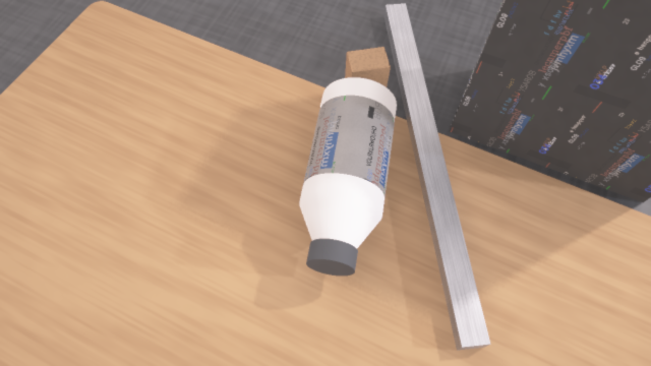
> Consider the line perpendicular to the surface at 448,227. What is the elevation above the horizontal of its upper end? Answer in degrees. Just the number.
90
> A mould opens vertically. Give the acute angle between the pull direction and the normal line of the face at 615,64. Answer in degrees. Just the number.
90
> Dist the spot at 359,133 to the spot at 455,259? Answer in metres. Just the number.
0.10
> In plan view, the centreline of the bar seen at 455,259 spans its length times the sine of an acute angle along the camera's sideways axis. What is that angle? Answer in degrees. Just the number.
7
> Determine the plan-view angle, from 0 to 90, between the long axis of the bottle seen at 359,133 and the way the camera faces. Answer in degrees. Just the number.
9
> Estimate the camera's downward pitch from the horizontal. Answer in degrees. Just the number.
63
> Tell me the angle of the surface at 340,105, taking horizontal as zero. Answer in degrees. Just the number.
25
